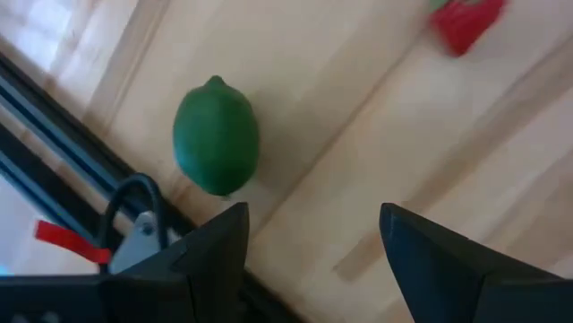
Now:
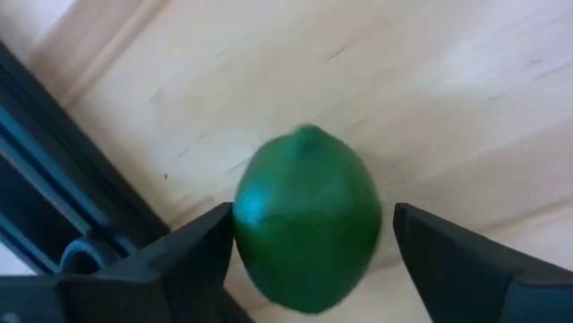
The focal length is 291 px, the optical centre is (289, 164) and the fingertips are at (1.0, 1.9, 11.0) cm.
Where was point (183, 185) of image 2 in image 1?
[171, 164]
